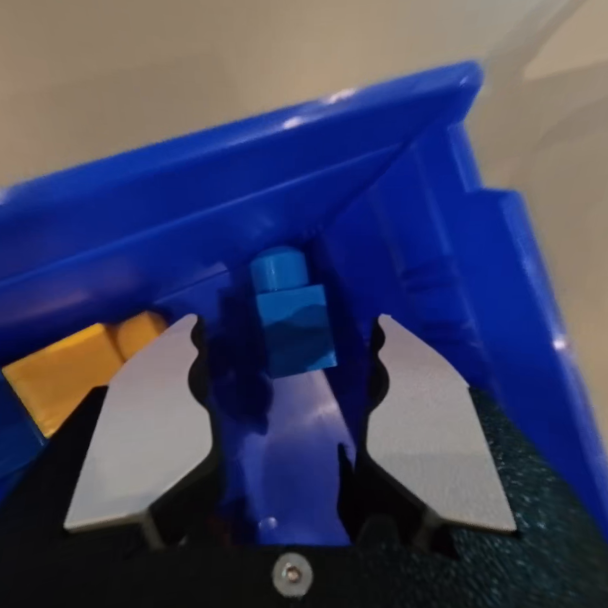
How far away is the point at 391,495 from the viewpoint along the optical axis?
0.07 meters

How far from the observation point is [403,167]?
0.12 meters

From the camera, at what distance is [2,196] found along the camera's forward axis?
6.5 centimetres

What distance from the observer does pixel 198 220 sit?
10.3 cm

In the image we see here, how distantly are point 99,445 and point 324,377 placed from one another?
12.9cm

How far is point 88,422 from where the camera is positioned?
0.07 meters

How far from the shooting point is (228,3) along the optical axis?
190mm

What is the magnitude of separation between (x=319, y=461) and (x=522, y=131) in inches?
9.44

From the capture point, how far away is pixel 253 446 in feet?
0.56

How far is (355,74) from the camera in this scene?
0.21 meters

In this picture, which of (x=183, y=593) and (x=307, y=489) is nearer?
(x=183, y=593)

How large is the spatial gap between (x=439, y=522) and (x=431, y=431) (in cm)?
2.1

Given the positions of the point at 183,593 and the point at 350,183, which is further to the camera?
the point at 350,183

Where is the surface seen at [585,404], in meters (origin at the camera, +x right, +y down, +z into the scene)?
(0.079, 0.029, 0.097)

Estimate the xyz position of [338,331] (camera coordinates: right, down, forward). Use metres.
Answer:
(0.018, 0.017, 0.187)

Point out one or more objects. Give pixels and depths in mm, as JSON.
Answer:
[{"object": "blue bin", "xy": [190, 181], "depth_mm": 83}, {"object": "small blue block", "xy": [295, 329], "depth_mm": 148}, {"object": "orange block", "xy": [68, 369], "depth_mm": 122}]

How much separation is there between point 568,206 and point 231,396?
248 mm

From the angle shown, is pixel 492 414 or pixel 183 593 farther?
pixel 492 414
